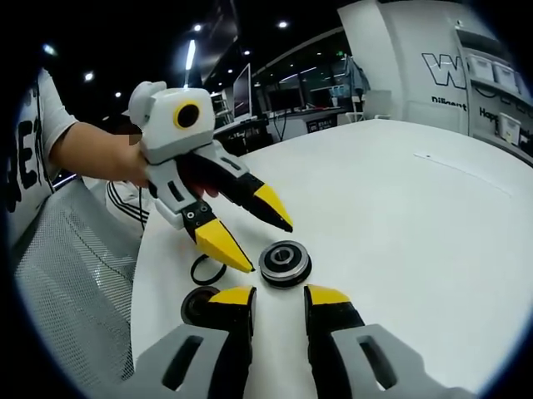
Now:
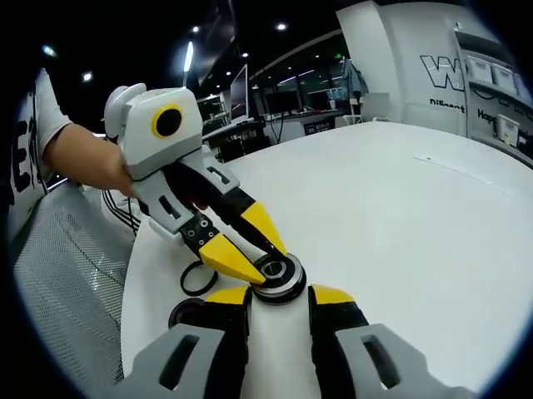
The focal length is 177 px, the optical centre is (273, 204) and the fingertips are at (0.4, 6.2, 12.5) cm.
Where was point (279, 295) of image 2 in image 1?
[285, 279]
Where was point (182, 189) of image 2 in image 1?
[194, 176]
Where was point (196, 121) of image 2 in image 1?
[210, 116]
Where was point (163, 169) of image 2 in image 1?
[176, 158]
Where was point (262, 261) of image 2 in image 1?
[272, 248]
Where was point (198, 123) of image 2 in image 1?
[212, 118]
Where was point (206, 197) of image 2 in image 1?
[219, 182]
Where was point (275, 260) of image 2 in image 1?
[283, 247]
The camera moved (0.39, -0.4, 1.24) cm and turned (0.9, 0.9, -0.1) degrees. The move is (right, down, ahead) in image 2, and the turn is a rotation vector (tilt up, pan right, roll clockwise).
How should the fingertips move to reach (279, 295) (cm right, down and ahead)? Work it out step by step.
Match in image 1: (285, 279)
Lens distortion: too large to triangulate
Depth by eye ≈ 11.2 cm
Right of the camera ≈ 0.4 cm
Down from the camera ≈ 6.4 cm
From the fingertips = (right, down, depth) − fingertips = (0.4, 6.4, 11.2) − (0.4, 6.2, 12.5) = (0.0, 0.2, -1.3) cm
If I closed now, would that point be between the fingertips? yes
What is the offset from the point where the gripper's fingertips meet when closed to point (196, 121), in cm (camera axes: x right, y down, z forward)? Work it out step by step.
Match in image 1: (210, 116)
Lens distortion: significant, but it mostly cancels in the depth
With the camera's turn undone = (210, 116) rotated by (-0.9, -0.9, 0.1) degrees = (207, 119)
Disparity in x = 207 − 196 = 11 px
Pixels from centre = 207 − 273 = -66 px
Depth = (focal length × move right − pixels from centre × move ahead) ÷ disparity = (177 × 0.39 − (-66) × 1.24) ÷ 11 = (69.03 − (-81.84)) ÷ 11 = 150.87 ÷ 11 = 13.7 cm
Right of the camera ≈ -7.1 cm
Down from the camera ≈ -7.5 cm
From the fingertips = (right, down, depth) − fingertips = (-7.1, -7.5, 13.7) − (0.4, 6.2, 12.5) = (-7.5, -13.7, 1.2) cm
If I closed now, would that point be between the fingertips? no
